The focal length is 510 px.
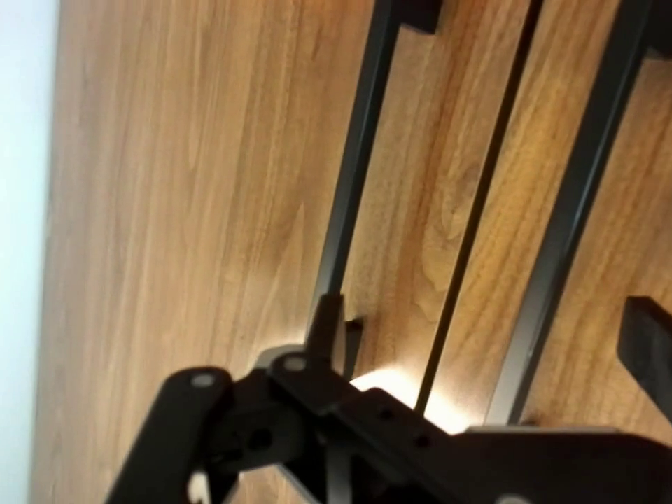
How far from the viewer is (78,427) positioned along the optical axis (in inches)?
26.84

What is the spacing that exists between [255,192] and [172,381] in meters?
0.260

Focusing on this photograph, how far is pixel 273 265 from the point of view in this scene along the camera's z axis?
0.350 m

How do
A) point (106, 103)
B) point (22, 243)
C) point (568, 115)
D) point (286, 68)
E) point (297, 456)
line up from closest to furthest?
point (297, 456)
point (568, 115)
point (286, 68)
point (106, 103)
point (22, 243)

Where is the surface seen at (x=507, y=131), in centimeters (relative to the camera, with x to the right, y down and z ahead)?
(7.4, -5.2, 21.7)

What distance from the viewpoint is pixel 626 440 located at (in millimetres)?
89

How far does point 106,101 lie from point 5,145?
0.210m

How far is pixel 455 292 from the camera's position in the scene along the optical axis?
24.2 centimetres

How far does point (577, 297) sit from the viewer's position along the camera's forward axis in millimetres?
200

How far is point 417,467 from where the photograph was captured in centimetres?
7.6

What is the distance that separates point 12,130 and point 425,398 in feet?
2.087

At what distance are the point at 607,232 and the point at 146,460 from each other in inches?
6.87

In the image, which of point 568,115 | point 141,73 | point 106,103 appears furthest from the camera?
point 106,103

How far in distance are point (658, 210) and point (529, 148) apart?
56 millimetres

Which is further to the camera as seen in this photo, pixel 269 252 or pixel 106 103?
pixel 106 103

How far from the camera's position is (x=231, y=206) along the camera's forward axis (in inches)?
15.10

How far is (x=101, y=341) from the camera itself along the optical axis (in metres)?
0.604

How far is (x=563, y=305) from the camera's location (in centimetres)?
20.4

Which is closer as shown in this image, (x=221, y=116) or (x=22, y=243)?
(x=221, y=116)

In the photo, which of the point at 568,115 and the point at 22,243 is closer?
the point at 568,115

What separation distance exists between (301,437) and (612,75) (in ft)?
0.450

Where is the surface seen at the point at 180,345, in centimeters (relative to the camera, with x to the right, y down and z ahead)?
(-13.4, 8.1, 46.0)

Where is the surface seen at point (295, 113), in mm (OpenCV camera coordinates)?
(-25, -86, 323)
